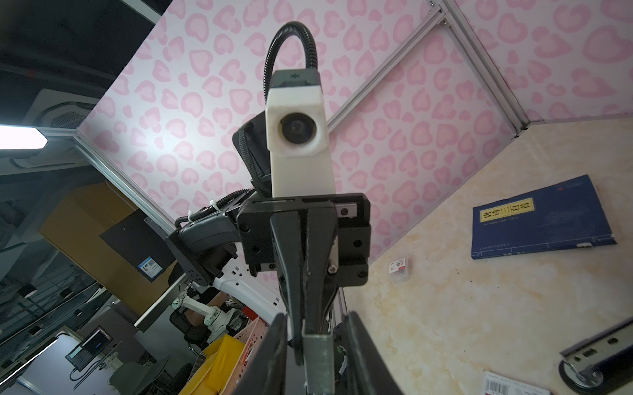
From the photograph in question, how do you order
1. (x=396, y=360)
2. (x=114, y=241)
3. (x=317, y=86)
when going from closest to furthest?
(x=317, y=86) < (x=396, y=360) < (x=114, y=241)

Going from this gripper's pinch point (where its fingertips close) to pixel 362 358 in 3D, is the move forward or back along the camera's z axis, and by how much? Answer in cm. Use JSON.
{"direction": "back", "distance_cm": 2.6}

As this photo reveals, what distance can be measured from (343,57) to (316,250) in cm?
68.0

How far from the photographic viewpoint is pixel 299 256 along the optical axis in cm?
12.7

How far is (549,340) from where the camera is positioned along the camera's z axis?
0.290m

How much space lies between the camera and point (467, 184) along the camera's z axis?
2.104 feet

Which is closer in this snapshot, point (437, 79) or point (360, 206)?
point (360, 206)

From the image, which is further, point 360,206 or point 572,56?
point 572,56

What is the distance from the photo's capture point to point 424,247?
583 mm

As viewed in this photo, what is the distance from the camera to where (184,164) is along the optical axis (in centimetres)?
73.3

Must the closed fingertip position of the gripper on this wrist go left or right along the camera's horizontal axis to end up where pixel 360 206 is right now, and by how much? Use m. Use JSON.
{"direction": "right", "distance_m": 0.037}

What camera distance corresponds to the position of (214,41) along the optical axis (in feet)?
2.126

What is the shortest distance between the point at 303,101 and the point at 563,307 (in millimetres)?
436

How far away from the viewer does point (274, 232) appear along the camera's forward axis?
14.0 cm

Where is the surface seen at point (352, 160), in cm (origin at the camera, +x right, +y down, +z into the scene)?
(12.6, -11.5, 73.1)

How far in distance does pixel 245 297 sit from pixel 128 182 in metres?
0.603

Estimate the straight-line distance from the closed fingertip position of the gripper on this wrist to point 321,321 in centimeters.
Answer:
1.5

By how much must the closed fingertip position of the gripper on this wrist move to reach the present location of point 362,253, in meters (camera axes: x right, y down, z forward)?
(0.039, -0.009, 0.084)

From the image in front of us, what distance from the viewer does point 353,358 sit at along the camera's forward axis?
0.071 meters

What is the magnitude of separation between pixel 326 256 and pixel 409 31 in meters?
0.753

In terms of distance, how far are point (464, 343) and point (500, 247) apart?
7.16 inches

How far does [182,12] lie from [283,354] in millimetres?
862

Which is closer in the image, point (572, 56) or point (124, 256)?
point (572, 56)

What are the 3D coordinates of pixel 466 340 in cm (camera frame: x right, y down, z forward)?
(24.6, 21.8, 36.0)

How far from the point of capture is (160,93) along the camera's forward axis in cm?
68.2

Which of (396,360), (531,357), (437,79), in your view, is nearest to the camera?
(531,357)

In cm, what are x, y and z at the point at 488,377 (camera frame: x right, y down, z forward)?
(23.5, 22.7, 29.8)
